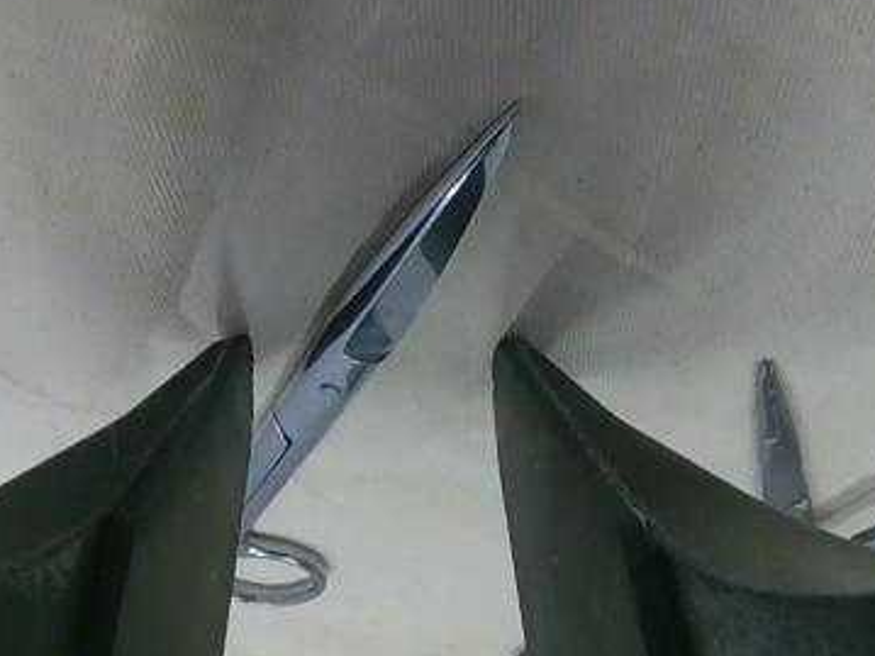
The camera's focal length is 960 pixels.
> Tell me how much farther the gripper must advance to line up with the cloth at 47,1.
0.2 inches.
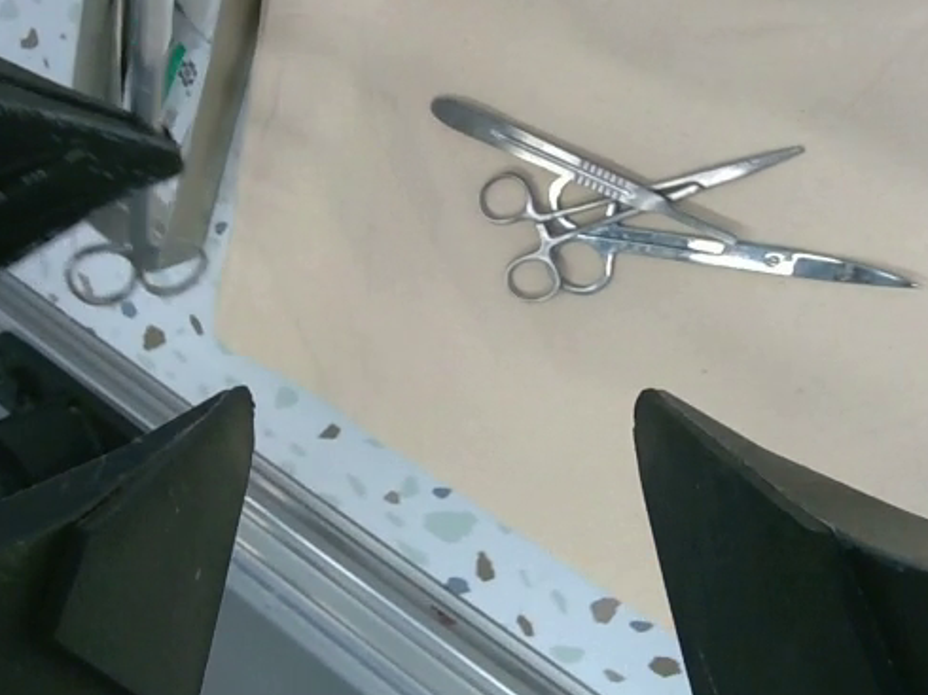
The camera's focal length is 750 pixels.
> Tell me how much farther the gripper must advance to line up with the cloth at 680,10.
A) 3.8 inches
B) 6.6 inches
B)
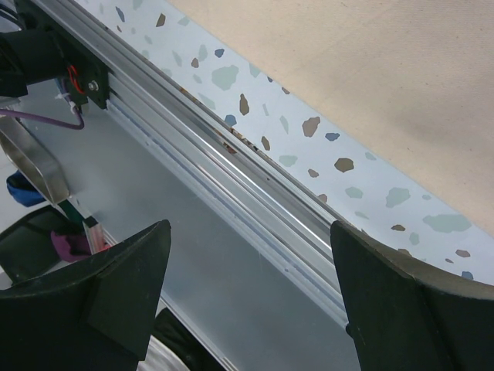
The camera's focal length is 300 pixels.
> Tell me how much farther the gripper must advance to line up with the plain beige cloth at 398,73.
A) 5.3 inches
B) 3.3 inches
B)
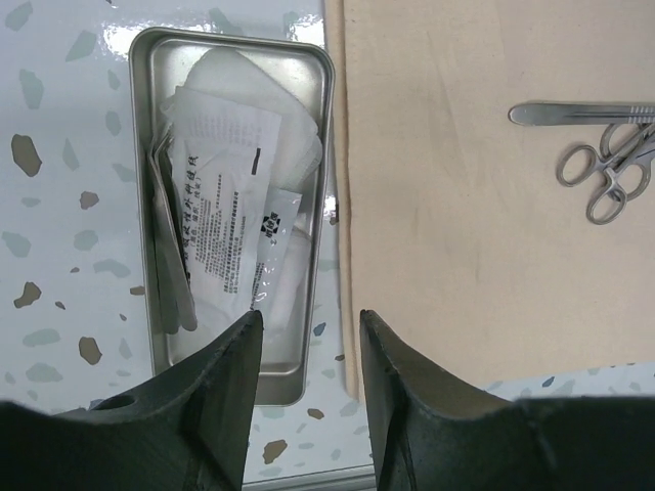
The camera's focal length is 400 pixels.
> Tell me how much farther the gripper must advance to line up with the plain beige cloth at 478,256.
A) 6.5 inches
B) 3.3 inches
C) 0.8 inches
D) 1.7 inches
B)
